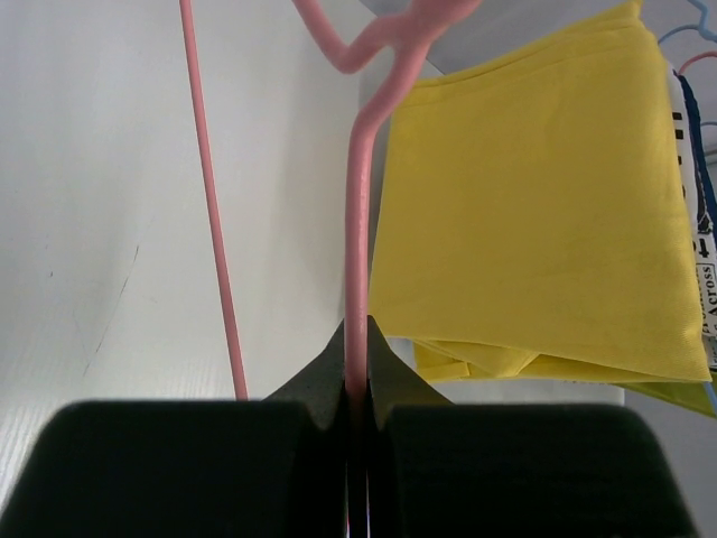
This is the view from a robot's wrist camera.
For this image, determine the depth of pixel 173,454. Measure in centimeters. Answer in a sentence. In this image, the depth of pixel 173,454 is roughly 3.2 centimeters.
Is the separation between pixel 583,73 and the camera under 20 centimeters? no
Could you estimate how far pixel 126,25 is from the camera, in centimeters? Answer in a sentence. From the viewpoint of this photo, pixel 126,25 is 34.1 centimeters away.
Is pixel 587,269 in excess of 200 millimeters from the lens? yes
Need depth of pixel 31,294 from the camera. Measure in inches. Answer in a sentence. In camera coordinates, pixel 31,294 has a depth of 11.1 inches.
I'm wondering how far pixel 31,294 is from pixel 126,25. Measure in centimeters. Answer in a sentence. Pixel 126,25 and pixel 31,294 are 21.9 centimeters apart.
